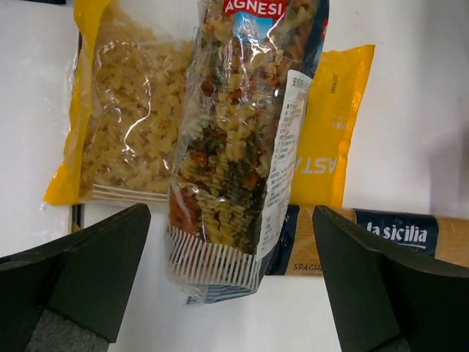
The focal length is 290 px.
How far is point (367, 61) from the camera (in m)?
0.273
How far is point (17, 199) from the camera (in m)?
0.266
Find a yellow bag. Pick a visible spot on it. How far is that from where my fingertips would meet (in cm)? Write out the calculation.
Where the fingertips would meet: at (229, 211), depth ≈ 14.9 cm
Yellow bag: at (339, 82), depth ≈ 26.2 cm
Ahead = object depth - fingertip depth = 26.2 - 14.9 = 11.3 cm
Right of the fingertips ≈ 9.6 cm
Down from the fingertips ≈ -10.3 cm
Straight-line distance = √(ahead² + right² + down²) = √(11.3² + 9.6² + (-10.3)²) = 18.1 cm
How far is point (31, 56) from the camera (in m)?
0.263
